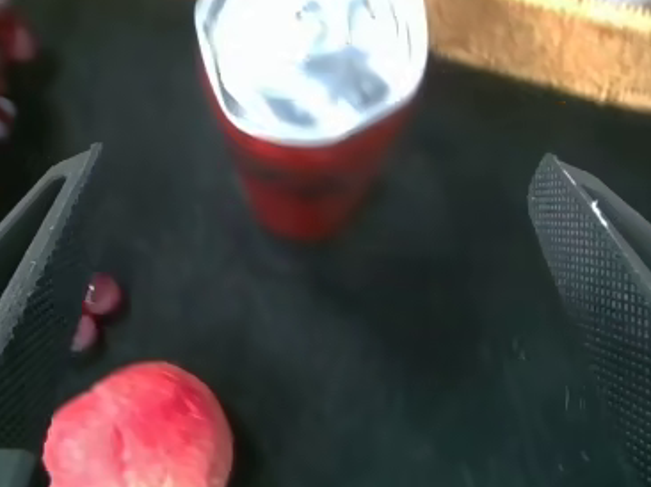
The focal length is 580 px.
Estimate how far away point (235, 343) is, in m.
0.260
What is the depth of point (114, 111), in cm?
28.3
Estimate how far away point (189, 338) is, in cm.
26.1
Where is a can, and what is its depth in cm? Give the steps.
Position in the image: (310, 15)
Opposite edges: (218, 121), (425, 39)
Span in the image = sqrt((425 - 218)**2 + (121 - 39)**2) = 223 px
Real span ~ 5.0 cm
Distance = focal length * real span / span in the image = 580 * 5.0 / 223 = 13.0 cm
